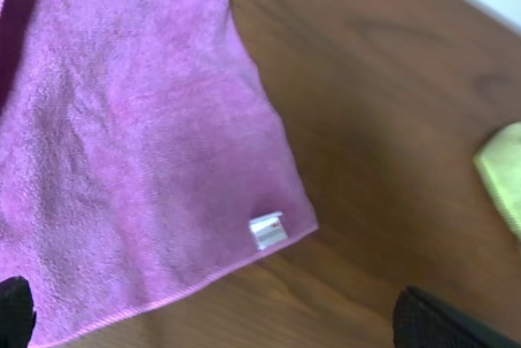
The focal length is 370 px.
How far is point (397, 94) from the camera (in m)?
0.32
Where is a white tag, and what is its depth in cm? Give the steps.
Pixel: (266, 229)
Opposite edges: (254, 235), (283, 226)
Size in pixels = √((283 − 254)² + (235 − 226)²) = 30 px
Physical size ≈ 2.2 cm
Depth = focal length × physical size / size in pixels = 370 × 2.2 / 30 = 27.1 cm
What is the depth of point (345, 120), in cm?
30.4
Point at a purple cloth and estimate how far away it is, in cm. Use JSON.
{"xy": [114, 178], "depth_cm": 24.8}
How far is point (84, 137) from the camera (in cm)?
25.0
